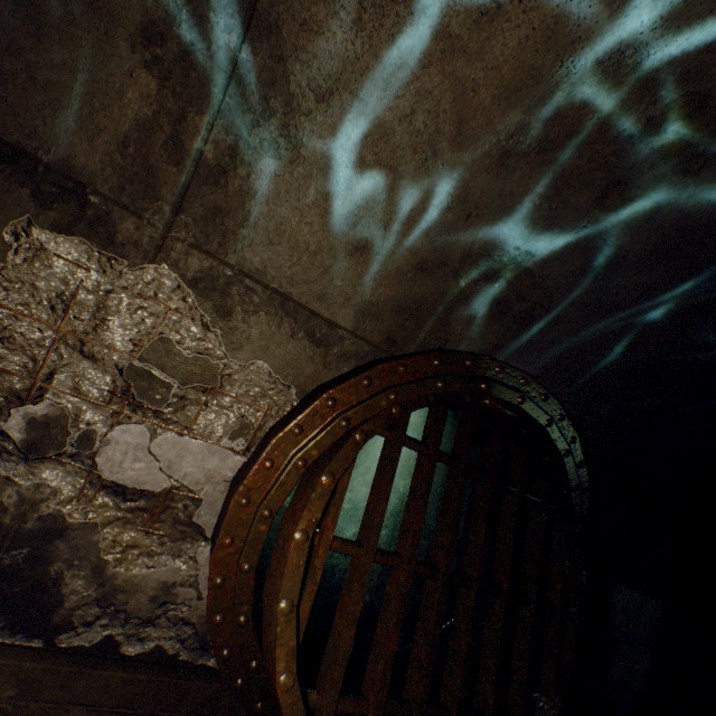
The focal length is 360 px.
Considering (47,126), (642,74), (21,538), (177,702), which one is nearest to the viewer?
(642,74)

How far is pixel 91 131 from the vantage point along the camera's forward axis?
5.47 ft

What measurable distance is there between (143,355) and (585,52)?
2.49 m

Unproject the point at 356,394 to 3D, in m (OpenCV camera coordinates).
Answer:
(-0.01, 0.23, 2.25)

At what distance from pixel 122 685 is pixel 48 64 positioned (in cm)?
335

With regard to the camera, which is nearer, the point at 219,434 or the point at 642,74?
the point at 642,74

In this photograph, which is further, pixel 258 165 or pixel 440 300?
pixel 440 300

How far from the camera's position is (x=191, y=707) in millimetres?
2383

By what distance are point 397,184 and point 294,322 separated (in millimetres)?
974

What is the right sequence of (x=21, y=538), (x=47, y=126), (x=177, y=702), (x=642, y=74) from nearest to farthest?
(x=642, y=74)
(x=47, y=126)
(x=21, y=538)
(x=177, y=702)

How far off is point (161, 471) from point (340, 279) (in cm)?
160

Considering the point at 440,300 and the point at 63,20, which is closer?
the point at 63,20

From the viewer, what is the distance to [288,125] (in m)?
1.71

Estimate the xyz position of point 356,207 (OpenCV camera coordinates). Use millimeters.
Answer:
(-9, -817, 1944)

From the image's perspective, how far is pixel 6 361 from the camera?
184 cm

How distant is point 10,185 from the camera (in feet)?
5.53

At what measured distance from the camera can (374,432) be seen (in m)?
2.21

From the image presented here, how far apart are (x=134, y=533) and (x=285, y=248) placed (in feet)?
6.39

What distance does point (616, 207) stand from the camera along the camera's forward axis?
1.86 metres

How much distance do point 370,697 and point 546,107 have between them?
309 centimetres

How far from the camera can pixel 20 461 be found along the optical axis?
1941mm

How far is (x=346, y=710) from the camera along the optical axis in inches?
74.4

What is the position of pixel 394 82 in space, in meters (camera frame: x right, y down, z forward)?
(0.16, -1.22, 1.58)
